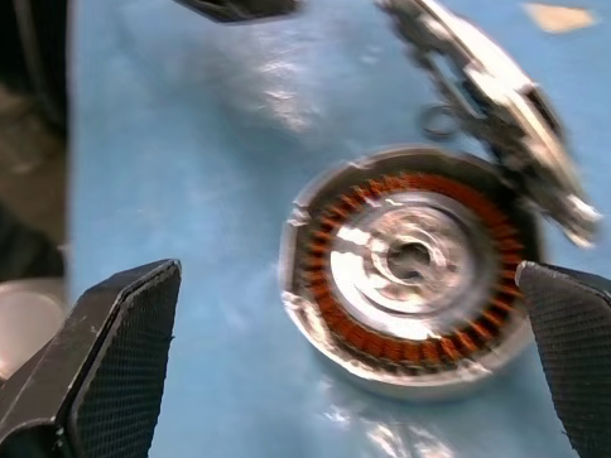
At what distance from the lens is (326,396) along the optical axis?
180 millimetres

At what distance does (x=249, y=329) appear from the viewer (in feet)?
0.654

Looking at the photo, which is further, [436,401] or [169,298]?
[436,401]

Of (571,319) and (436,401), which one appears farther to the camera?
(436,401)

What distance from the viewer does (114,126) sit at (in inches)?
11.22

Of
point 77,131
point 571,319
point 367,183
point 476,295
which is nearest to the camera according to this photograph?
point 571,319

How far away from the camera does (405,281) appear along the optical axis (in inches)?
6.86

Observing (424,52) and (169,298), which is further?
(424,52)

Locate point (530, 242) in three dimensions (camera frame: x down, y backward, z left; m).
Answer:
(0.005, -0.167, -0.075)

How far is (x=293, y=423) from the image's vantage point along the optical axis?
177mm

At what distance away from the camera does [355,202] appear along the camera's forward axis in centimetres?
19.1

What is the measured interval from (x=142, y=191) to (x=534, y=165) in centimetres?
18.5

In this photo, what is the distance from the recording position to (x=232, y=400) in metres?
0.185

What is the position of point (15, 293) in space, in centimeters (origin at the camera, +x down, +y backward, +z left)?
(5.1, -38.5, 22.9)

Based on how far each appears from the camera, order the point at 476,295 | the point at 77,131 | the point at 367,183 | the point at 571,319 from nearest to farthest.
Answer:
the point at 571,319 → the point at 476,295 → the point at 367,183 → the point at 77,131

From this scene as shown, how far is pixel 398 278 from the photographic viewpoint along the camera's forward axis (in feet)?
0.576

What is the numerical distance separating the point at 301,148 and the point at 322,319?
10.5 centimetres

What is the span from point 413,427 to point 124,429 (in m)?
0.124

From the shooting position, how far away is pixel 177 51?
31.3cm

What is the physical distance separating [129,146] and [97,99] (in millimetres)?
54

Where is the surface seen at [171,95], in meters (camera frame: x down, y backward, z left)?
(-0.079, -0.291, 0.079)

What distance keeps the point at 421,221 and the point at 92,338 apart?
0.138m

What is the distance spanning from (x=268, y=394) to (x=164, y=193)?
11.7cm
